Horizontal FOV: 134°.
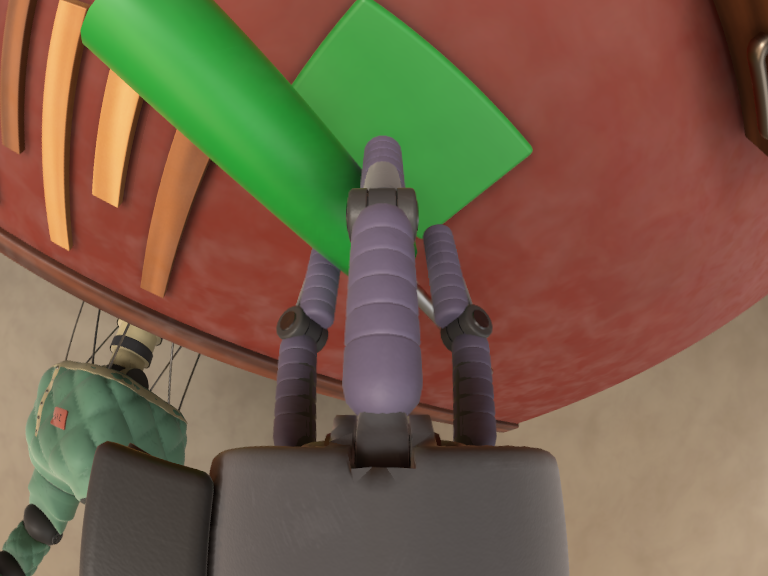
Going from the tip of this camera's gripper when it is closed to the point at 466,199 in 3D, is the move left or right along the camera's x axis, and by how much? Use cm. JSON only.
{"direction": "right", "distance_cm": 5.3}

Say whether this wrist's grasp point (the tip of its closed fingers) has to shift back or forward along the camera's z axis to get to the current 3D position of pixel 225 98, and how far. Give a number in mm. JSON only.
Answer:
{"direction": "back", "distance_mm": 63}

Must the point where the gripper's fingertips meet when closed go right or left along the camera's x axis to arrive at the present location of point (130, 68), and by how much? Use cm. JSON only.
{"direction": "left", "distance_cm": 6.6}

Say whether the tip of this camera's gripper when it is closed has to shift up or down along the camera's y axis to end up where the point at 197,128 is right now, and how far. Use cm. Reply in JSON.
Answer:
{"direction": "up", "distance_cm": 1.9}

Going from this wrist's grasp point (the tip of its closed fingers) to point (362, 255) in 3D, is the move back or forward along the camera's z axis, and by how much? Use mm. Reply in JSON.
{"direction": "back", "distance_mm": 68}

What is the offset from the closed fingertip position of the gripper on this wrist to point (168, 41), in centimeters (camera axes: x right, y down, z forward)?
(-5.3, -3.6, -7.9)

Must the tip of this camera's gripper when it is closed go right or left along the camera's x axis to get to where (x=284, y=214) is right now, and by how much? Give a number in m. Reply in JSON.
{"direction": "left", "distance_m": 0.031}

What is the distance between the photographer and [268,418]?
1.907 metres

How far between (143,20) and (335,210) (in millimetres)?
81

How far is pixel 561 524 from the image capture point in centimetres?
4.2

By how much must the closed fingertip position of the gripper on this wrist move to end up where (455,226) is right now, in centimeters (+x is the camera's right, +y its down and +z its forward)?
(5.1, -1.9, 9.6)

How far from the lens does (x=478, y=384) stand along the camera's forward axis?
9.9 centimetres

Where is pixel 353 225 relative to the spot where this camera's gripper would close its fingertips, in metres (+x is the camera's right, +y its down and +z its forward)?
(-0.007, 0.011, -0.059)

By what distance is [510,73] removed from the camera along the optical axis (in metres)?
0.139

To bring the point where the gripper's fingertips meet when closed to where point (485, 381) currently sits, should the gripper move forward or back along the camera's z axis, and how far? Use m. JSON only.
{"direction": "back", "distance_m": 0.031}

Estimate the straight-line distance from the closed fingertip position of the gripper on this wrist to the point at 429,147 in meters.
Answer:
0.072

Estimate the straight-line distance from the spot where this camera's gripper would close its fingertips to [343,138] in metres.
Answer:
0.071

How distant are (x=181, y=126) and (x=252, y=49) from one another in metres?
0.029

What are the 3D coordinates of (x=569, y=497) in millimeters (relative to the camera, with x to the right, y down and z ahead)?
(1098, 1241, 1446)

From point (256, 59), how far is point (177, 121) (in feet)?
0.091
